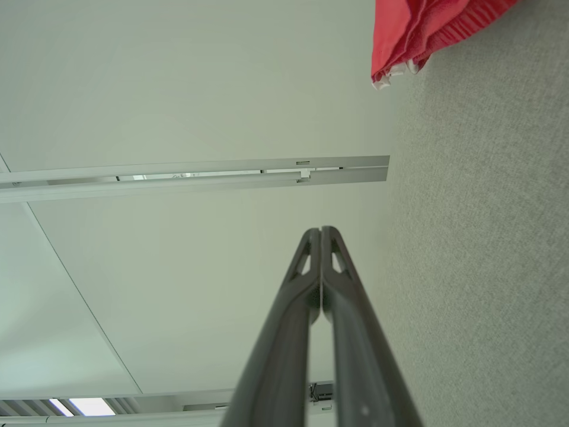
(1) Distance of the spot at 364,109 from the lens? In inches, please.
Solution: 27.0
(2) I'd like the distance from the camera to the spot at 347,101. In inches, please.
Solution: 26.7
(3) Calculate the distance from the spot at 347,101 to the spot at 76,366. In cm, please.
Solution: 135.4
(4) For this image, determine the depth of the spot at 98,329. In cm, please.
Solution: 104.3
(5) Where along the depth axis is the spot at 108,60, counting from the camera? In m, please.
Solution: 0.651
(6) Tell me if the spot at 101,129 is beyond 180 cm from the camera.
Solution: No
